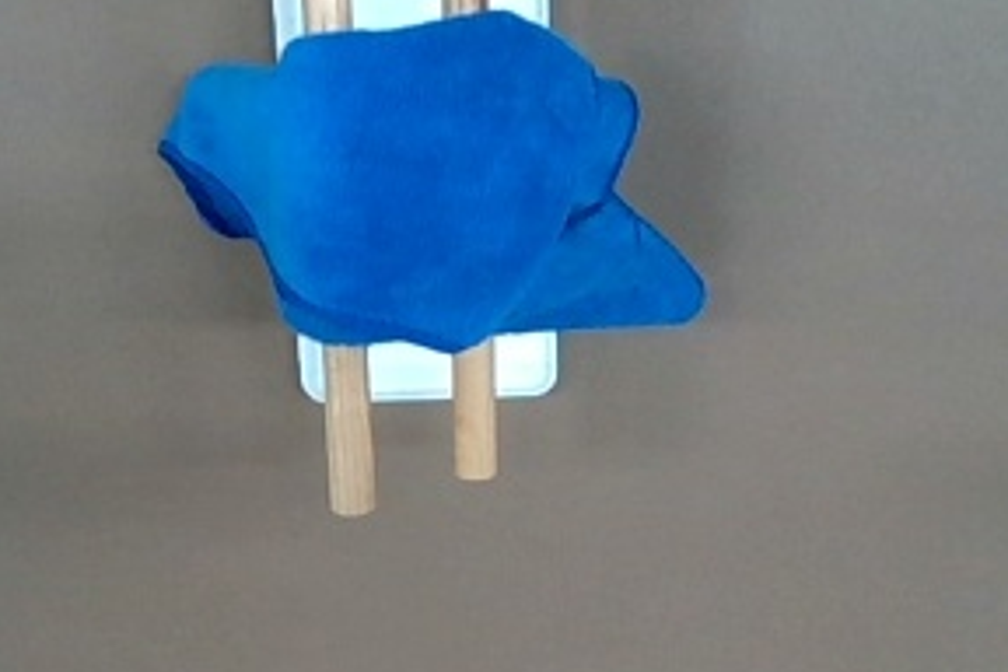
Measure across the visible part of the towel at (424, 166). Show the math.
Real size ≈ 9.9 cm
Endpoints: (407, 29), (449, 352)
Size in pixels = √((449 − 407)² + (352 − 29)²) = 326 px
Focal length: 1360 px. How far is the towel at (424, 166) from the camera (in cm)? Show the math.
Depth = focal length × real size / size in pixels = 1360 × 9.9 / 326 = 41.3 cm
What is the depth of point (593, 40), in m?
0.529
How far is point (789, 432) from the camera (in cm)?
57.0
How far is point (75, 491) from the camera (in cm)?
58.4
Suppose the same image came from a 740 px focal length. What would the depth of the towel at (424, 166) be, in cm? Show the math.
Depth = focal length × real size / size in pixels = 740 × 9.9 / 326 = 22.5 cm
